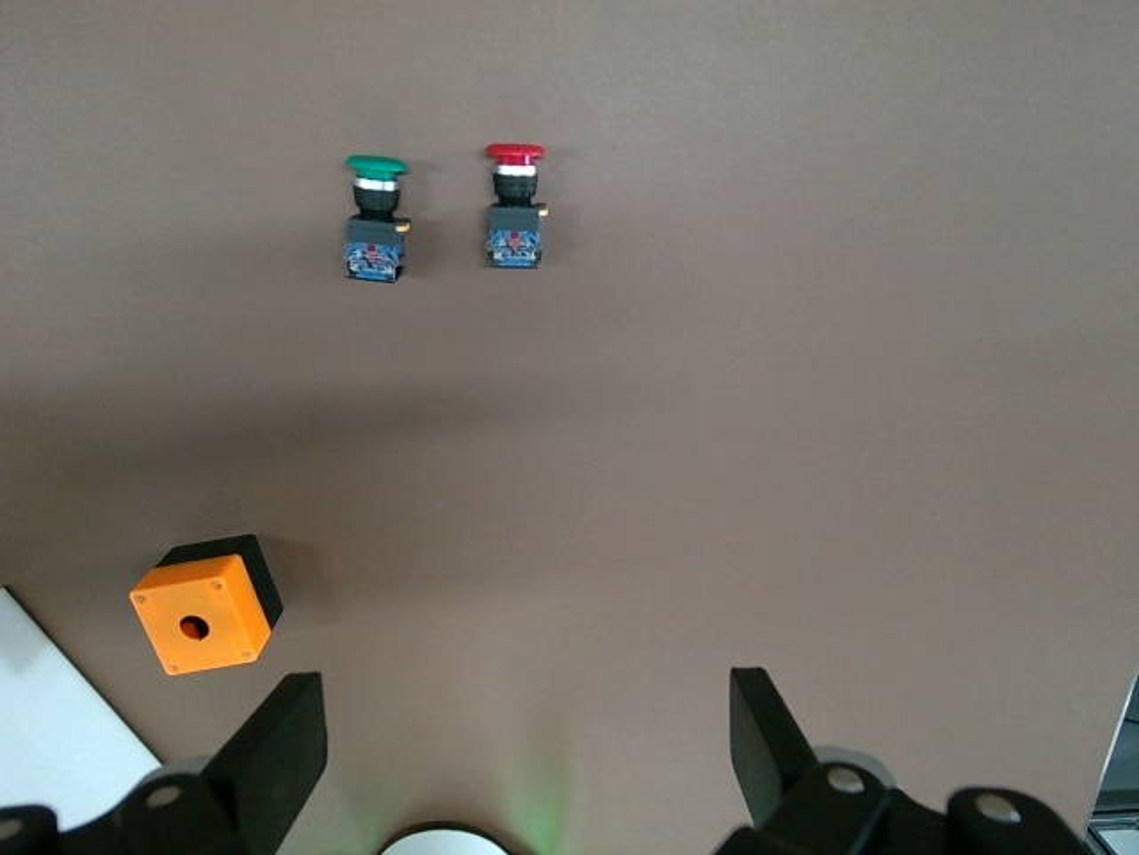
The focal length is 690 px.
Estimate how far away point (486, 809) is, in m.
0.681
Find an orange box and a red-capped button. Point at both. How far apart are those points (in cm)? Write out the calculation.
Orange box: pixel (207, 606), depth ~ 50.7 cm
Red-capped button: pixel (508, 152), depth ~ 43.8 cm
Gap across the image ~ 38.4 cm
Depth gap = 50.7 - 43.8 = 6.9 cm
Distance = sqrt(gap across the image**2 + depth gap**2) = sqrt(38.4**2 + 6.9**2) = 39.0 cm
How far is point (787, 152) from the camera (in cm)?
47.2
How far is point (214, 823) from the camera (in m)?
0.097
